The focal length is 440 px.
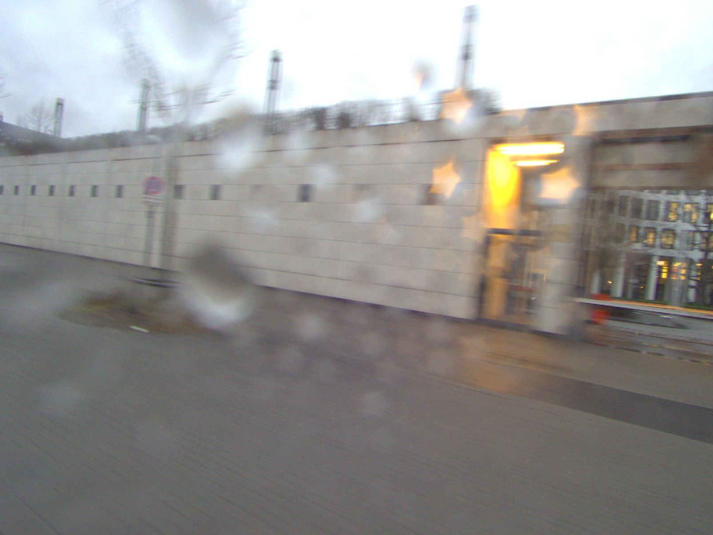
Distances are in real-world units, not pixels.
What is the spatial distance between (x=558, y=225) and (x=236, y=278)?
11.6m

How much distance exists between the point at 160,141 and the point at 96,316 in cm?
849

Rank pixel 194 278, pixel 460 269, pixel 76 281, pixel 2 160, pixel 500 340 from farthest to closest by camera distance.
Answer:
pixel 2 160 > pixel 194 278 > pixel 76 281 > pixel 460 269 > pixel 500 340

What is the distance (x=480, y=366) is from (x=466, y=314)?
5.35 metres

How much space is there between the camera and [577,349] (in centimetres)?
916

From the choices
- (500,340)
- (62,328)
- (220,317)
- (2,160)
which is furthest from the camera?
(2,160)

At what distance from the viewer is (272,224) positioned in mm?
16296

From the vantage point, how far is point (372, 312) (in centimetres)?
1259

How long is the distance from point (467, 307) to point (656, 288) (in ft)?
199

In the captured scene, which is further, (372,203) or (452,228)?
(372,203)

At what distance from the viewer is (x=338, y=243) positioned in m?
14.6

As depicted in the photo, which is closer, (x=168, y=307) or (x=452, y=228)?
(x=168, y=307)

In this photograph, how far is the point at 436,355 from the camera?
7.22 meters

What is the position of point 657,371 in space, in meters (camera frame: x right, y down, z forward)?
(5.43, 1.80, 7.66)

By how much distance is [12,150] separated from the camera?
102ft

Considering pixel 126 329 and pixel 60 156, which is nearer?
pixel 126 329

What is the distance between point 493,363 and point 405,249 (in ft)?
21.2

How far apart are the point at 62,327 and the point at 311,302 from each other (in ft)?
24.8

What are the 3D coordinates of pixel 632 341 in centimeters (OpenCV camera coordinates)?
(818, 212, 1264)

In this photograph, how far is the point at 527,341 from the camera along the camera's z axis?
972cm

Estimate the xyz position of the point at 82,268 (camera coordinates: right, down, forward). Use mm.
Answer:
(-10531, 42, 17446)

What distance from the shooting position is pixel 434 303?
41.0ft

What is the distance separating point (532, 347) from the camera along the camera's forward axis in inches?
349
